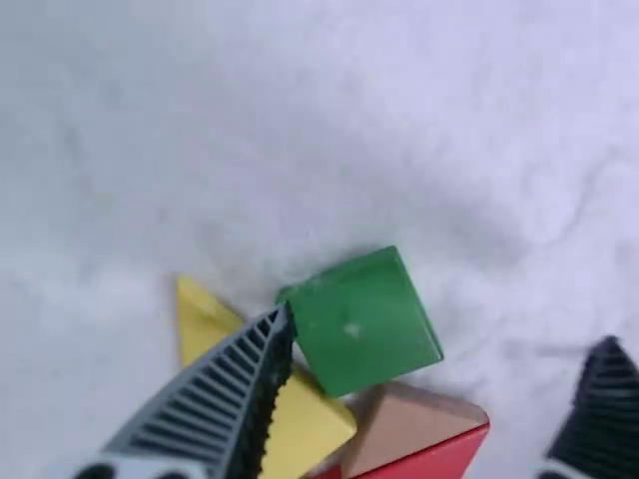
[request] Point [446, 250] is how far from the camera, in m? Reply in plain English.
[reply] The camera sees point [446, 250] at a depth of 0.129 m.
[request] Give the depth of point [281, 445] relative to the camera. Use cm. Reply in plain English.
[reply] The distance between the lens and point [281, 445] is 13.6 cm.
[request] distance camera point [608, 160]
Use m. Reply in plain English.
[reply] From the lens, point [608, 160] is about 0.124 m away.
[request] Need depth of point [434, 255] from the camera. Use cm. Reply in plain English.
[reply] In camera coordinates, point [434, 255] has a depth of 12.9 cm.
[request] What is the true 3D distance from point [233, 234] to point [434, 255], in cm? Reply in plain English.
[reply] The vector from point [233, 234] to point [434, 255] has a length of 5.7 cm.
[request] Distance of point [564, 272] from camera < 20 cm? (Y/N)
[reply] Y
